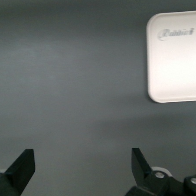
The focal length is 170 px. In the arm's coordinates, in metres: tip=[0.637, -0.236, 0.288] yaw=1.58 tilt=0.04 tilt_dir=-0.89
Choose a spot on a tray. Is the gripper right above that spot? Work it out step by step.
Tray: pixel (190, 59)
Where the gripper would land: (93, 106)
Offset right in the picture ≈ 0.252 m
Offset up in the picture ≈ 0.121 m
Picture right, in the arm's axes = (cos(yaw), sin(yaw)) = (cos(1.58), sin(1.58)) = (-0.009, 1.000)
Picture up, in the arm's axes = (-sin(yaw), cos(yaw)) = (-1.000, -0.009)
Move = offset right · picture right + offset up · picture up = 0.252 · (-0.009, 1.000) + 0.121 · (-1.000, -0.009) = (-0.123, 0.251) m
Goal = tip + move = (0.637, -0.236) + (-0.123, 0.251) = (0.514, 0.015) m
Distance to move = √((-0.123)² + 0.251²) = 0.280 m
Lined up (within 0.02 m)? 0.280 ≥ 0.02, so no
